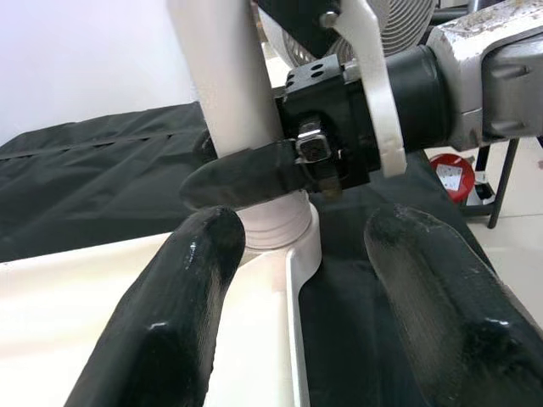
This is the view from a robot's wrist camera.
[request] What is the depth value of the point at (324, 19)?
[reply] 12.4cm.
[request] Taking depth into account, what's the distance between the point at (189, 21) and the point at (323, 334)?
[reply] 16.0cm.
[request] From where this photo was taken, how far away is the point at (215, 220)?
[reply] 8.8cm.
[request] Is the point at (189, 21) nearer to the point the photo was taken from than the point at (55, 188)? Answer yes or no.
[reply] Yes.
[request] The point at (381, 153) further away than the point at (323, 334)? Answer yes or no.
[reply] No.
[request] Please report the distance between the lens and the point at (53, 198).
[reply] 35.4cm.
